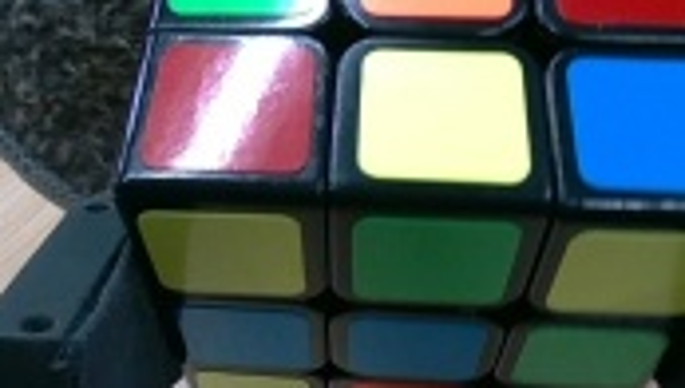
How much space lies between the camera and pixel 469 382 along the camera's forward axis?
0.098m

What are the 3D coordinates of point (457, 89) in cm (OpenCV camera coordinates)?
(1.1, -1.0, 8.2)

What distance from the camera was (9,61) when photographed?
0.452 ft

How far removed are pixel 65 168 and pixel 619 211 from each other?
9.9cm

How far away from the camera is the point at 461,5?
3.37 inches

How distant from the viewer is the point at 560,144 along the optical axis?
0.079 m

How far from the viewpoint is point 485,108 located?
0.265 feet

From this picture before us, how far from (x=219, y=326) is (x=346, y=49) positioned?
0.108ft

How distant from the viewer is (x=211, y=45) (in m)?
0.084

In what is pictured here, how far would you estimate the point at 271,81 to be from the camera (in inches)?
3.24

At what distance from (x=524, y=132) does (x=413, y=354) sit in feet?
0.095

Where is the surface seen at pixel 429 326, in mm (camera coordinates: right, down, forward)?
(9, 14, 91)

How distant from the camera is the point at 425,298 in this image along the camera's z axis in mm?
87
